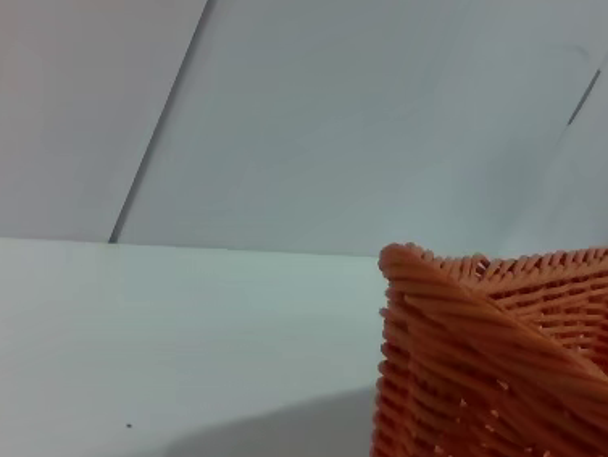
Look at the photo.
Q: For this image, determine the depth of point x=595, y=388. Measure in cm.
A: The depth is 21 cm.
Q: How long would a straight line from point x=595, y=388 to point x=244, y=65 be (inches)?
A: Roughly 11 in in a straight line.
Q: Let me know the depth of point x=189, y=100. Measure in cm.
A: About 44 cm.
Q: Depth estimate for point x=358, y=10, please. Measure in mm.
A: Roughly 479 mm from the viewpoint.
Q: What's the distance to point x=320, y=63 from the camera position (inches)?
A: Point x=320, y=63 sits about 19 in away.
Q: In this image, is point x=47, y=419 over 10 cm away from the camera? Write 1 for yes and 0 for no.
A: 1
